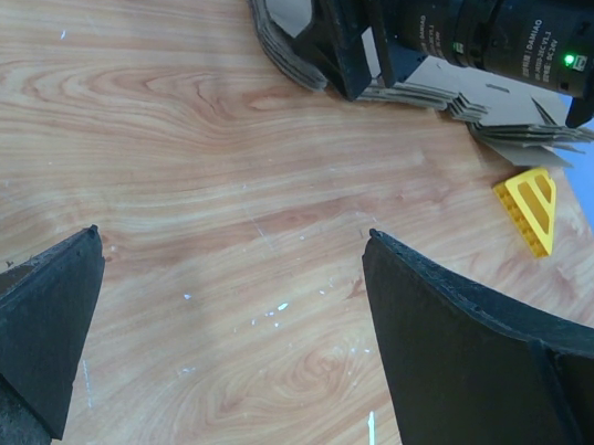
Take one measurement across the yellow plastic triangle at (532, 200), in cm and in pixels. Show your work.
Real span ≈ 8.2 cm
Endpoints: (517, 176), (554, 235)
Apparent span = √((554 - 517)² + (235 - 176)²) = 70 px
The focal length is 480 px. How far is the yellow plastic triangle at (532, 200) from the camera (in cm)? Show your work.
Depth = focal length × real span / apparent span = 480 × 8.2 / 70 = 56.2 cm
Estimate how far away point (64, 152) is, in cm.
26.3
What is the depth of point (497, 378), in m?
0.075
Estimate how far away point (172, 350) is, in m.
0.258
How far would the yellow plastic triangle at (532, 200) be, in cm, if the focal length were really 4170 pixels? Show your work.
Depth = focal length × real span / apparent span = 4170 × 8.2 / 70 = 488.5 cm
